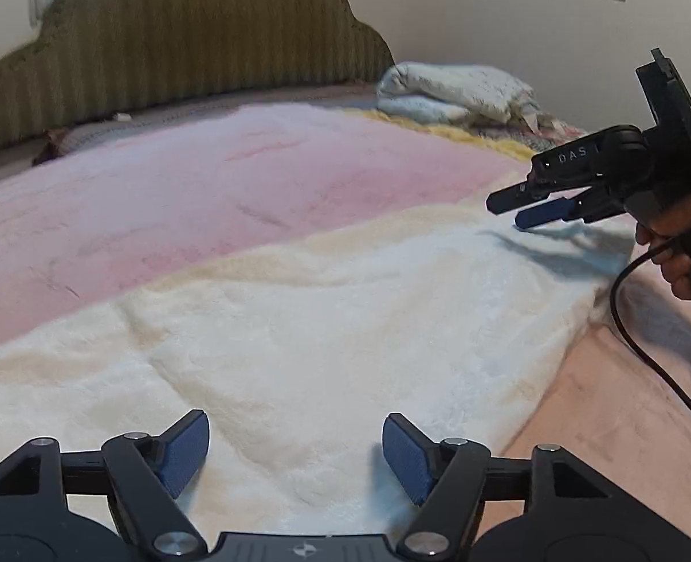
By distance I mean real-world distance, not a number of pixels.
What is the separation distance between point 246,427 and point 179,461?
48mm

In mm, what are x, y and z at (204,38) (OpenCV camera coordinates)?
(-475, -879, 1293)

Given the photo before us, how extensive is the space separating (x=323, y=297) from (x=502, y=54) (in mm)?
1971

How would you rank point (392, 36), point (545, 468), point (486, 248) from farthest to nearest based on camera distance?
point (392, 36), point (486, 248), point (545, 468)

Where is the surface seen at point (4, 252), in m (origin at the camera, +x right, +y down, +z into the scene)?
(-0.296, -0.033, 0.289)

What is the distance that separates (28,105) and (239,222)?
1188 millimetres

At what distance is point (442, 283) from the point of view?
0.26m

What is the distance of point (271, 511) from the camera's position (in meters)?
0.12

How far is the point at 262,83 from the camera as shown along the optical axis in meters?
1.54

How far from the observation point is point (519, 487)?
0.09m

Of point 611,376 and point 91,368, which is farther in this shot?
point 611,376

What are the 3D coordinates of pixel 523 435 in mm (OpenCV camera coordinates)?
(80, 66, 169)

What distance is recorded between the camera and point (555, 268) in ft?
0.93

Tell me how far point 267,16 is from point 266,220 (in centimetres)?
150.1

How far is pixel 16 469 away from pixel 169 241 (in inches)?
9.68

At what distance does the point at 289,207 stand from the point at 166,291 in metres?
0.14

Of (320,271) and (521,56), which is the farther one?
(521,56)

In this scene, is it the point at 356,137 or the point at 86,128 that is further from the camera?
the point at 86,128

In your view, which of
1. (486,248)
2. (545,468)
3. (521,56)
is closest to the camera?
(545,468)

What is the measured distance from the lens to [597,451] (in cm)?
16.0

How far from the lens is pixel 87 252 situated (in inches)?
11.10

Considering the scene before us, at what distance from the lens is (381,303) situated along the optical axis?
0.769 ft

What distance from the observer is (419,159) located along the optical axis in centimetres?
50.3
